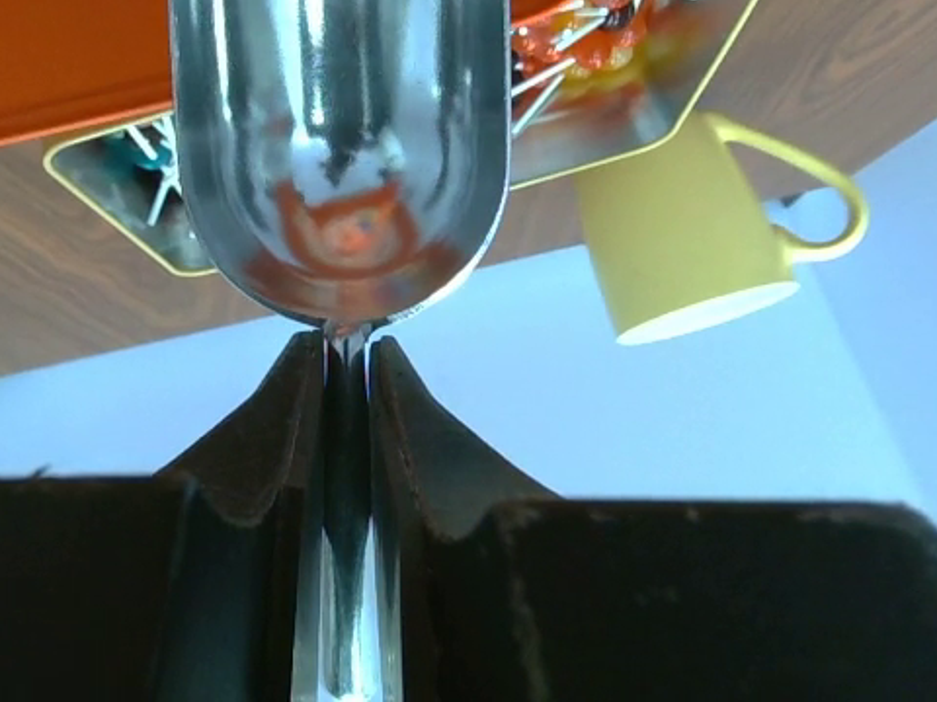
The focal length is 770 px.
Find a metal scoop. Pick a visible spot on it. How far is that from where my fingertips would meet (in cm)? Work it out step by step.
Where the fingertips would meet: at (348, 338), depth ~ 14.9 cm
Metal scoop: at (336, 39), depth ~ 13.0 cm
Ahead = object depth - fingertip depth = 13.0 - 14.9 = -1.9 cm
Right of the fingertips ~ -0.2 cm
Down from the fingertips ~ -5.3 cm
Total distance = sqrt(ahead**2 + right**2 + down**2) = sqrt((-1.9)**2 + (-0.2)**2 + (-5.3)**2) = 5.6 cm
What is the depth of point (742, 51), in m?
0.343
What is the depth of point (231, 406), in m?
0.582
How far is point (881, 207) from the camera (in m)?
0.567
